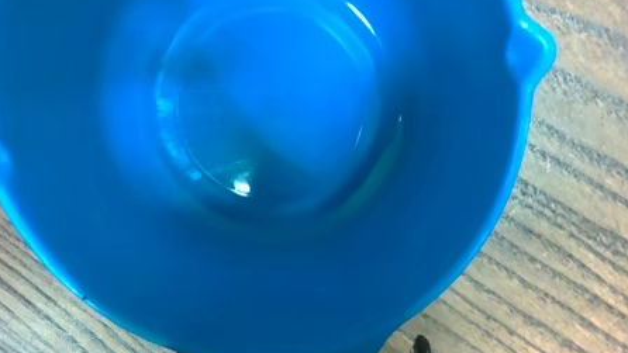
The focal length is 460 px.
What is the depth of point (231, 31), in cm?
11.2
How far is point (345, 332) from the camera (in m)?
0.08
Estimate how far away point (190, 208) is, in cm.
11.4
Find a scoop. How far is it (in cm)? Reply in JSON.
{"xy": [247, 141], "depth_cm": 11.6}
